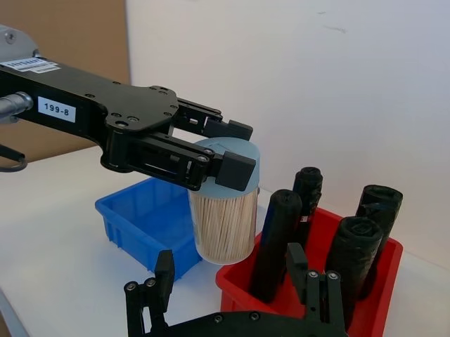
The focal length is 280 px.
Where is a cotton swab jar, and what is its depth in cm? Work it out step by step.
Position in the image: (223, 210)
Endpoints: (189, 198), (257, 203)
Span in the image = √((257 - 189)² + (203 - 198)²) = 68 px
Physical span ≈ 4.5 cm
Depth = focal length · physical span / span in the image = 280 · 4.5 / 68 = 18.5 cm
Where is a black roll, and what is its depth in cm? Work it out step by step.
Position in the image: (356, 240)
Endpoints: (326, 263), (365, 277)
Span in the image = √((365 - 326)² + (277 - 263)²) = 41 px
Physical span ≈ 4.2 cm
Depth = focal length · physical span / span in the image = 280 · 4.2 / 41 = 28.7 cm
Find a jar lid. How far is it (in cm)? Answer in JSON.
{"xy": [221, 144], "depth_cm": 19.0}
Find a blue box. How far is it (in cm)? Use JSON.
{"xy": [148, 219], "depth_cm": 52.1}
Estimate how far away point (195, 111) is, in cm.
19.9
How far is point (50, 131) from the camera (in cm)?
71.6
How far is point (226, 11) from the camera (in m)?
0.576
